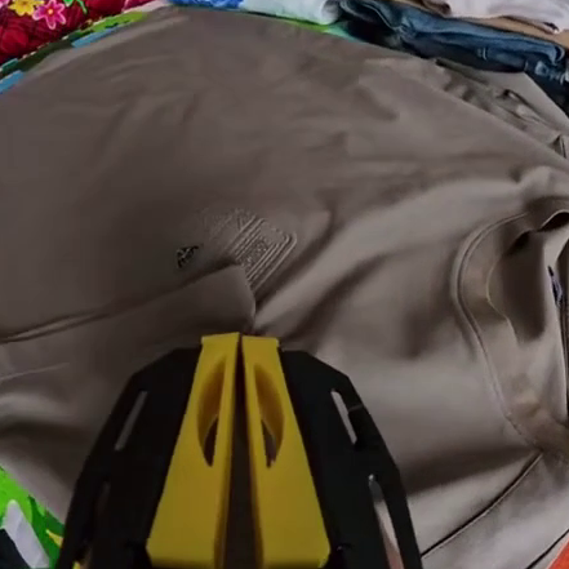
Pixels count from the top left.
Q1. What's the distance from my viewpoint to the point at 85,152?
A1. About 375 mm.

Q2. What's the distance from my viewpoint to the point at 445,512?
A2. About 162 mm.

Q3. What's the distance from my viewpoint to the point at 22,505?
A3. About 168 mm.

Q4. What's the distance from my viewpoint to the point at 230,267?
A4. About 251 mm.

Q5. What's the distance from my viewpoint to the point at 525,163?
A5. About 311 mm.

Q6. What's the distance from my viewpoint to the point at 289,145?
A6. About 354 mm.

